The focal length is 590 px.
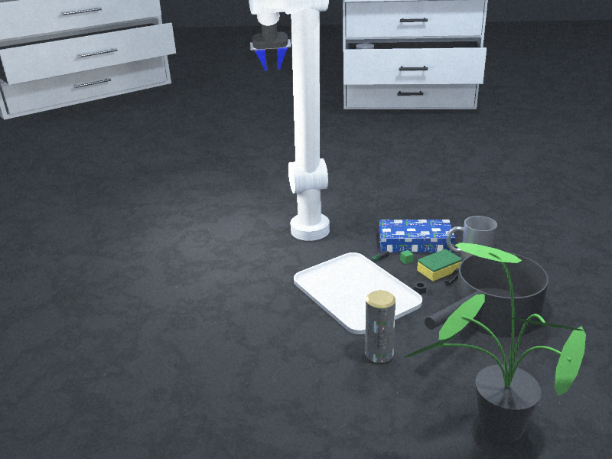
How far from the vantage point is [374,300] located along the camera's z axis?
1049mm

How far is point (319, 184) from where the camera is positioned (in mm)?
1446

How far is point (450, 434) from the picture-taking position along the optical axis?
94.9cm

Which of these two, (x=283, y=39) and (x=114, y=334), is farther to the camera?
(x=283, y=39)

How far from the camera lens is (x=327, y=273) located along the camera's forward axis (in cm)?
136.7

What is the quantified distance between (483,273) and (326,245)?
0.40 m

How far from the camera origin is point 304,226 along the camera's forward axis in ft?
4.93

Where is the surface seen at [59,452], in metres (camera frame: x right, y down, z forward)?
(-0.396, 0.358, 0.950)

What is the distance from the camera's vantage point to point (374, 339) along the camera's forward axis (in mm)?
1073

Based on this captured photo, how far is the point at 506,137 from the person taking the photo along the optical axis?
82.01 inches

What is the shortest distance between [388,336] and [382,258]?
367mm

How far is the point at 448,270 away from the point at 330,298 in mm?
282

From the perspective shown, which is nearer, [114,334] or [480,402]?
[480,402]

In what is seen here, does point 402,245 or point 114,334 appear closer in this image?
point 114,334

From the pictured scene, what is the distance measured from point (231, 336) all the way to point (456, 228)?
56.8 centimetres

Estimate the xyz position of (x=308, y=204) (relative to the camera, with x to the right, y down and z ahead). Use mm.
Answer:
(7, -62, 1474)

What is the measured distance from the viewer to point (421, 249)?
143.2 cm
